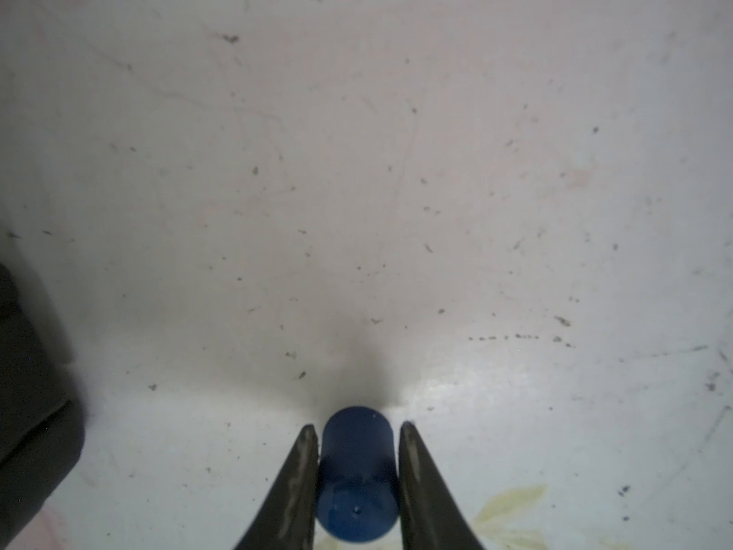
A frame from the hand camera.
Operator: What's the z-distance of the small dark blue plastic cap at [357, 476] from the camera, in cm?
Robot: 8.5 cm
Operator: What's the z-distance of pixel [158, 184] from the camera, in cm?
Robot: 8.4 cm
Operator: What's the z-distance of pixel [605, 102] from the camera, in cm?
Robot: 8.2 cm
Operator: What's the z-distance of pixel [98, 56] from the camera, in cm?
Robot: 7.5 cm
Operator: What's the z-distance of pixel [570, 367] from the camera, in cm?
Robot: 10.5 cm
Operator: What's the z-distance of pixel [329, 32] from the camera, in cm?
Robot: 7.5 cm
